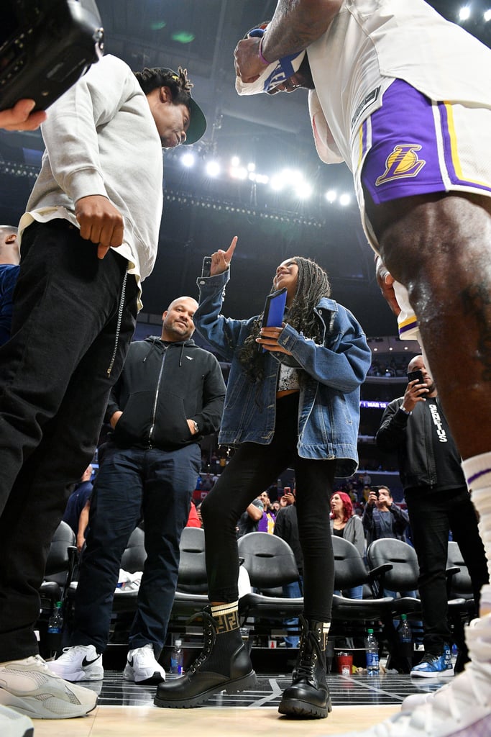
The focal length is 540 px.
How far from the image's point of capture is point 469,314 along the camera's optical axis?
2.45 feet

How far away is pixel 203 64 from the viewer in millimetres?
10734

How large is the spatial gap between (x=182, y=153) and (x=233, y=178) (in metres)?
1.59

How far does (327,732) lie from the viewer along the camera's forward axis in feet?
3.97

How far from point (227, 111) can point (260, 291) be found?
8271mm

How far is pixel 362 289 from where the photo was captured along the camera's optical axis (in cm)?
1986

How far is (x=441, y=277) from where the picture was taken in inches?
30.8

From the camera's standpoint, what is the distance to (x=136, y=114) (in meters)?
1.62

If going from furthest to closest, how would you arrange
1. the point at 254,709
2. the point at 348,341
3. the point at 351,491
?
the point at 351,491
the point at 348,341
the point at 254,709

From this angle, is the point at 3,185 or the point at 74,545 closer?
the point at 74,545

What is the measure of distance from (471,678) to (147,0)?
11235 mm

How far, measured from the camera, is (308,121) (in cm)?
1193

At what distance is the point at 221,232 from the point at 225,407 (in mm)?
15673

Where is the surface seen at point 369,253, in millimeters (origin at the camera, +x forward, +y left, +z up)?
(17094, -3957, 3648)

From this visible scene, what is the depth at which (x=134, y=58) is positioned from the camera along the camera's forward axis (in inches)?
404

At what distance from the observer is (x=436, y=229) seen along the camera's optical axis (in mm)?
817

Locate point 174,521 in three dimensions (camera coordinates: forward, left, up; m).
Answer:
(2.72, 0.36, -0.77)

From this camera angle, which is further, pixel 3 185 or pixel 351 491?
pixel 351 491

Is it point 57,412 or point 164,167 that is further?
point 164,167

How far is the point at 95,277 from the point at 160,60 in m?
11.0

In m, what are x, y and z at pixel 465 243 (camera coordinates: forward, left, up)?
(0.78, -0.32, 0.18)

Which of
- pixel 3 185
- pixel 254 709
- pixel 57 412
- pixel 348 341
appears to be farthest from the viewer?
pixel 3 185

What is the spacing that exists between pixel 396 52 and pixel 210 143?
13124 mm
